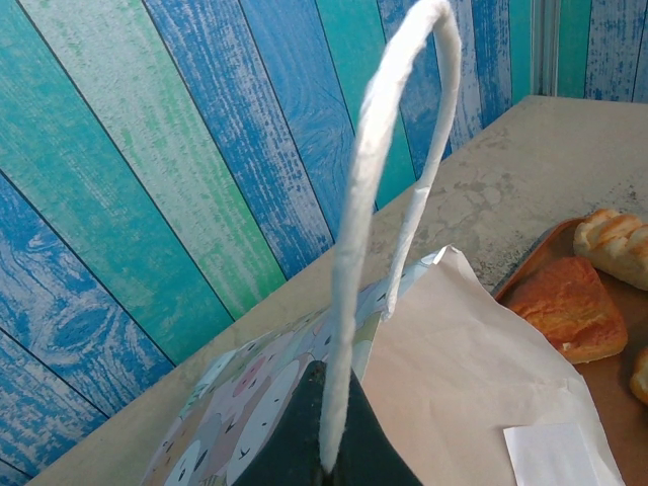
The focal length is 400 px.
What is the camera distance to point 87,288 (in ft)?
1.403

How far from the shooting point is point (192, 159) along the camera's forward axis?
1.478 ft

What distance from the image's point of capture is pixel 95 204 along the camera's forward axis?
0.406 metres

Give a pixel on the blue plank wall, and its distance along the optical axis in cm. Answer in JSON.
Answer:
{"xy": [152, 182], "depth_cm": 43.3}

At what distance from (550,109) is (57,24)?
0.733m

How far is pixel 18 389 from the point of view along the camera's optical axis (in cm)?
41.8

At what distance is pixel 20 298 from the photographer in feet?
1.290

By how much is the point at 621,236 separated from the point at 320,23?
0.413 metres

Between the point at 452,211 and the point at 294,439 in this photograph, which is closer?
the point at 294,439

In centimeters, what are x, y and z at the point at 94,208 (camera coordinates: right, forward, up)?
(-24.0, 40.7, 3.7)

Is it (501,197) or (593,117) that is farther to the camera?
(593,117)

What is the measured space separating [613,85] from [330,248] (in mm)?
601

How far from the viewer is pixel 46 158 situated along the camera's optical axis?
36.9 cm

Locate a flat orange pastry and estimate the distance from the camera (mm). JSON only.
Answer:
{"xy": [567, 309], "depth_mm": 351}

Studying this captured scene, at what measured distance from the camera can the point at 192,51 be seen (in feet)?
1.357

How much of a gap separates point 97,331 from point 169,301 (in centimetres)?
8.4

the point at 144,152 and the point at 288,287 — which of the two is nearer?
the point at 144,152

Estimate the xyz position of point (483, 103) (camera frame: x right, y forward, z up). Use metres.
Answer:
(0.289, 0.720, 0.256)

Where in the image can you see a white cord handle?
(358, 192)

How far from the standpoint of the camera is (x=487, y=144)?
676 millimetres

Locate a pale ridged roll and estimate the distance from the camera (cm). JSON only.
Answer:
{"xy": [618, 243], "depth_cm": 38.7}
